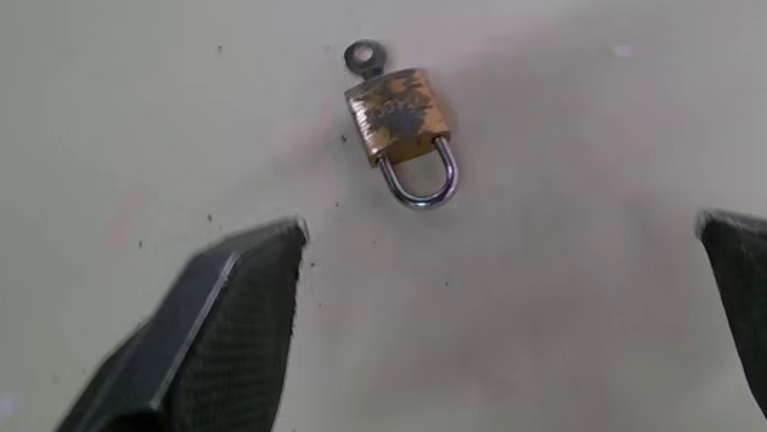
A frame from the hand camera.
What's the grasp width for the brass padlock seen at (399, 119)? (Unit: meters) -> 0.021 meters
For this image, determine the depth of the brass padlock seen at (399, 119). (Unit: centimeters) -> 14.8 centimeters
